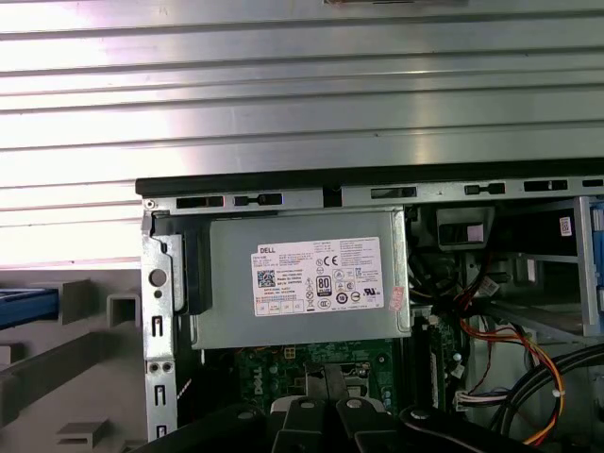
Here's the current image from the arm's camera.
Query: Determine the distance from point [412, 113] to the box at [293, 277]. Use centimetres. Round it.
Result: 26 cm
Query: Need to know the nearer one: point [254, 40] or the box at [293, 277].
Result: the box at [293, 277]
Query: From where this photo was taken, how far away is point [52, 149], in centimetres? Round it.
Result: 38 cm
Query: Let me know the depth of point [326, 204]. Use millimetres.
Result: 214 mm
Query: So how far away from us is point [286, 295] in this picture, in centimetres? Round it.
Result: 22 cm
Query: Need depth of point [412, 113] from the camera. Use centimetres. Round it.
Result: 39 cm
